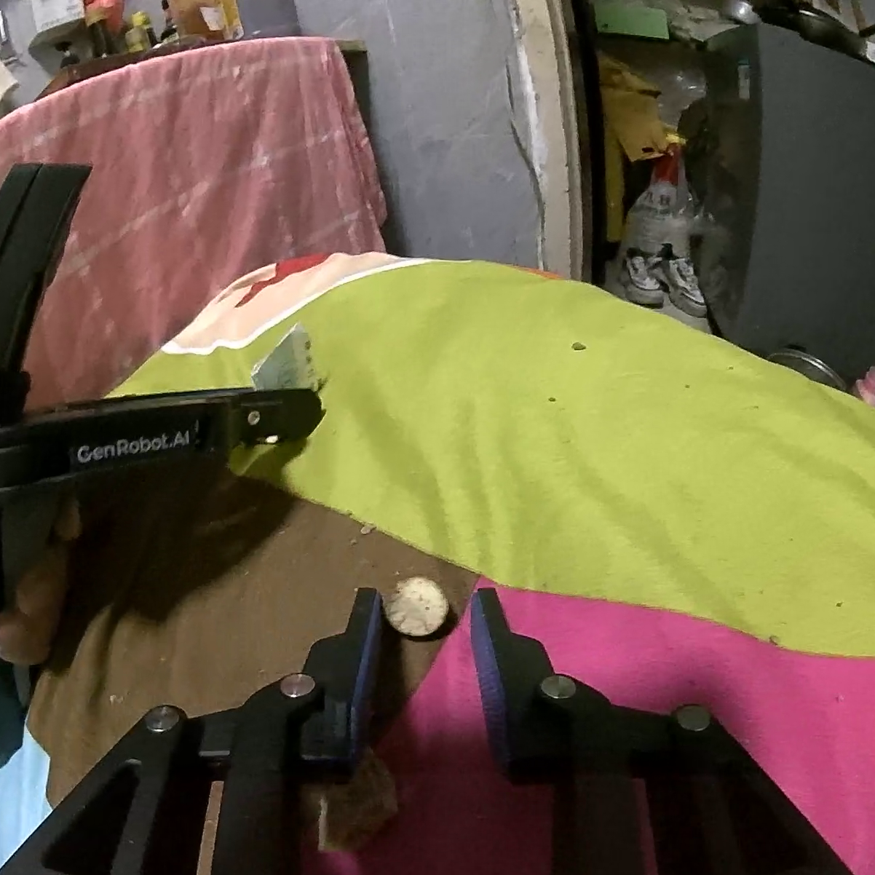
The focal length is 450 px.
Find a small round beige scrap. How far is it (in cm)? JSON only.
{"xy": [416, 608], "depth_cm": 12.1}
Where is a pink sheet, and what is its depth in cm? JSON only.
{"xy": [169, 183], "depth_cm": 25.9}
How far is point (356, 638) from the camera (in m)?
0.096
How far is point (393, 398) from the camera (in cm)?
18.2
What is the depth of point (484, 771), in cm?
9.0
